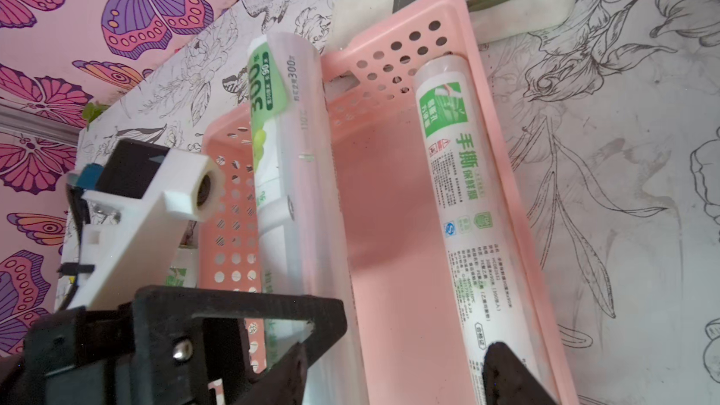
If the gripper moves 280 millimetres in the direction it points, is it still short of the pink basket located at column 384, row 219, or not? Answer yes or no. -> No.
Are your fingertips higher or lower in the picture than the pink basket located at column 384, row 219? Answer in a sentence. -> The fingertips are lower in the picture.
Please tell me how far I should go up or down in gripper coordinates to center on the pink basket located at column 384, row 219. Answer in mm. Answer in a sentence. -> The gripper's vertical error to the pink basket located at column 384, row 219, expressed in its own frame, is 48 millimetres down.
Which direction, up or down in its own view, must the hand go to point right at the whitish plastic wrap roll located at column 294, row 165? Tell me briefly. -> Up.
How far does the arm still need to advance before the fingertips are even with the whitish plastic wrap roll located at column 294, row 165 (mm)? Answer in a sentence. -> That'd be 91 millimetres.
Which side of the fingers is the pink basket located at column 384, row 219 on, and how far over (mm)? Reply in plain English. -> For the pink basket located at column 384, row 219: 12 millimetres to the left.
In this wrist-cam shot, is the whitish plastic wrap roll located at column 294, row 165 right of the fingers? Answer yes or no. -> No.
